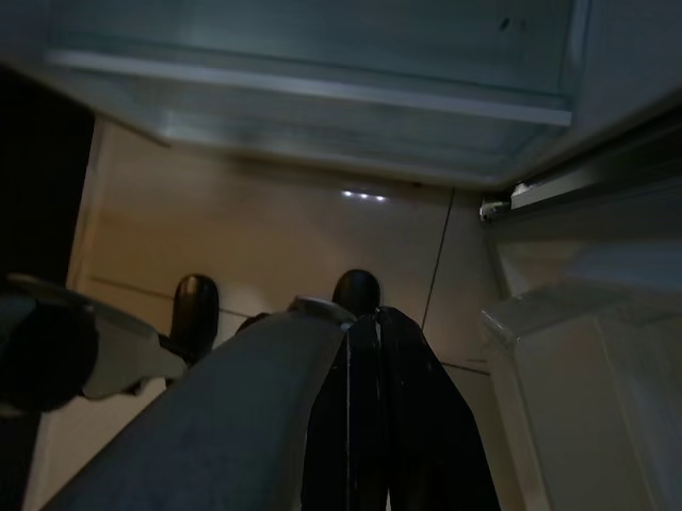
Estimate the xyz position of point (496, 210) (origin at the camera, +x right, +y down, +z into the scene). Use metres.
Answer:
(0.217, -0.055, 0.605)

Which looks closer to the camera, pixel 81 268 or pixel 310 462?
pixel 310 462

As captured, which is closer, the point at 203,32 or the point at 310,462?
the point at 310,462

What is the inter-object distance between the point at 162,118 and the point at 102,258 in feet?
0.92

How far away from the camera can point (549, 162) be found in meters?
0.42

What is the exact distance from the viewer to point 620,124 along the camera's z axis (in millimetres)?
287

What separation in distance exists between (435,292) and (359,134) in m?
0.28

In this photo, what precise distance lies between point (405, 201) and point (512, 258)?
0.19 metres

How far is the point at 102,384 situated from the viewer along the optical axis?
437mm

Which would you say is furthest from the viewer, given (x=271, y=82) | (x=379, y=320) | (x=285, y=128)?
(x=285, y=128)

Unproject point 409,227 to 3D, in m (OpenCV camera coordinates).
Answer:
(0.107, -0.034, 0.671)

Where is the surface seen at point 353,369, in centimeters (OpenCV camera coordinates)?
(0.2, 2.2, 8.0)

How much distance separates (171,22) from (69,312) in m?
0.28

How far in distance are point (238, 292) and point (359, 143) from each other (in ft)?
1.04

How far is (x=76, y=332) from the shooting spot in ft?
1.28

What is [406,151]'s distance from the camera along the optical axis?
54.4cm

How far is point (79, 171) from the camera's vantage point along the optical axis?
72.4 centimetres

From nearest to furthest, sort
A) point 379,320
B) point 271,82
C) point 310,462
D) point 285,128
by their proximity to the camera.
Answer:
1. point 310,462
2. point 379,320
3. point 271,82
4. point 285,128

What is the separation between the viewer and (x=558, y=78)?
0.36m

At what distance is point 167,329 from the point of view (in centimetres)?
71.1

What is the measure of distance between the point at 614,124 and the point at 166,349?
0.55 metres

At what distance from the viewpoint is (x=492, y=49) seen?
1.366 ft

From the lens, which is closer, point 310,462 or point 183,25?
point 310,462
